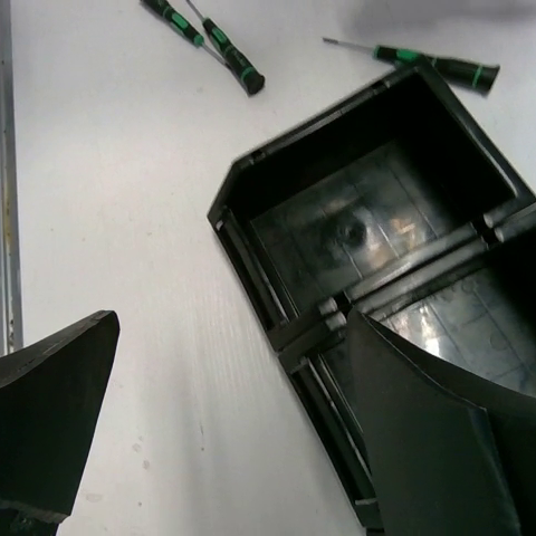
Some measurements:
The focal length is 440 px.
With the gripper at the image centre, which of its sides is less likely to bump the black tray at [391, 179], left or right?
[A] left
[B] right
[A]
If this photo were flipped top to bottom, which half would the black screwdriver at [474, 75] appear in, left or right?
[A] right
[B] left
[A]
